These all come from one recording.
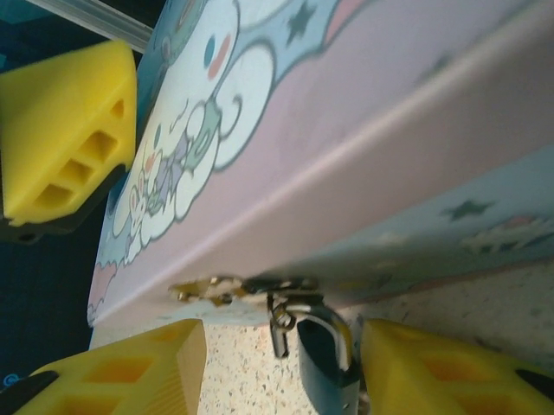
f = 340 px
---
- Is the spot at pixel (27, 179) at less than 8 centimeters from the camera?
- No.
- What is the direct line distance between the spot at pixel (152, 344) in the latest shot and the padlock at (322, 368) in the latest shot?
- 4.3 centimeters.
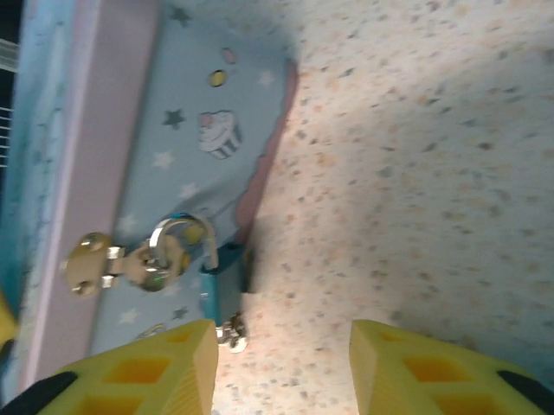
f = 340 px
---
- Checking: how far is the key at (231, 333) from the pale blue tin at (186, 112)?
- 9.3 centimeters.
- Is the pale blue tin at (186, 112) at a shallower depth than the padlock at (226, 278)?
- Yes.
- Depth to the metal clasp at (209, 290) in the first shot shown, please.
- 7.7 centimeters.
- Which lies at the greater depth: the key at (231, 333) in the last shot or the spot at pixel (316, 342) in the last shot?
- The key at (231, 333) in the last shot.
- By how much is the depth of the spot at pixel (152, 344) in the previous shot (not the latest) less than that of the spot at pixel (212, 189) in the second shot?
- 4.9 centimeters.
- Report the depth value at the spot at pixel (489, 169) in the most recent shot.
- 8.4 centimeters.
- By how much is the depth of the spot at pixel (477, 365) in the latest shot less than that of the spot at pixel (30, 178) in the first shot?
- 3.8 centimeters.
